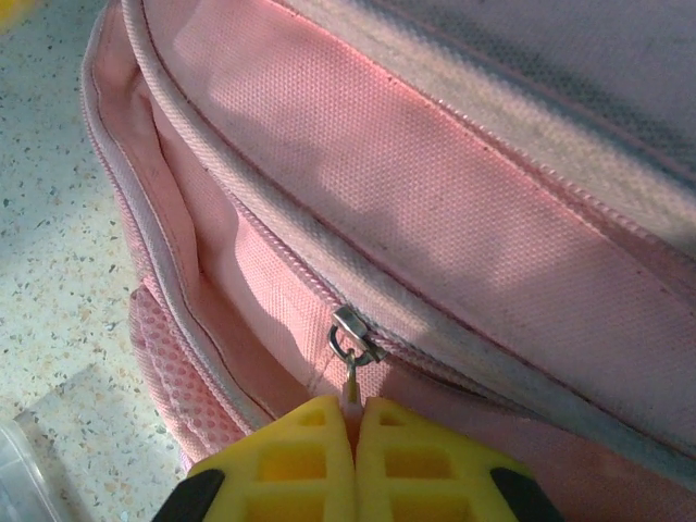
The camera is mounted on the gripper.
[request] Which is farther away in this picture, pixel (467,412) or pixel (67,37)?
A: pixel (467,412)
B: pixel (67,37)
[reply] B
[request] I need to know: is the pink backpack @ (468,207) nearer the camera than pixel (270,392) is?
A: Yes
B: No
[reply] A
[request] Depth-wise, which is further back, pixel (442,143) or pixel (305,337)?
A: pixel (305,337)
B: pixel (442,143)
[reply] A
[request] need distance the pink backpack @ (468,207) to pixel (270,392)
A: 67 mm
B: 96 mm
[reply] A
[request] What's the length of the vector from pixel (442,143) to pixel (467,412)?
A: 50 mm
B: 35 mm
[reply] A
